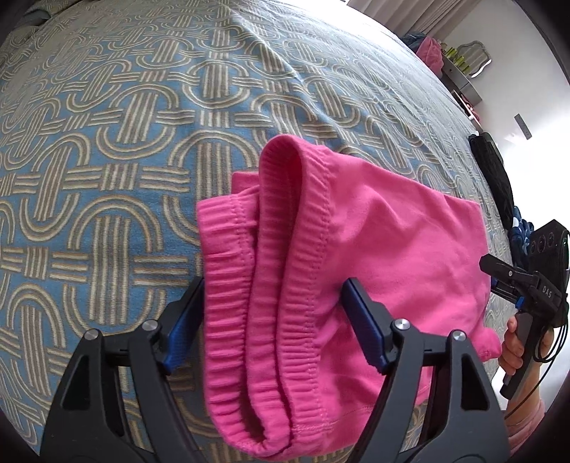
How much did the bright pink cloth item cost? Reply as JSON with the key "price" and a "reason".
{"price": null, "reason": "The price can't be told from the photo."}
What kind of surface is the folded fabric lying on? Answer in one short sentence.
It is lying on a blue and beige patterned fabric cover that looks like a bedspread.
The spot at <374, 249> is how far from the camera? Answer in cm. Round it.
12 centimeters
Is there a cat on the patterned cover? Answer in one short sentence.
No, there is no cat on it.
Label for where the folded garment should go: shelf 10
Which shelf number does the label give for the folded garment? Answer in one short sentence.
The label says shelf 10.
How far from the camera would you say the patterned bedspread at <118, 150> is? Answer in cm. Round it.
12 centimeters
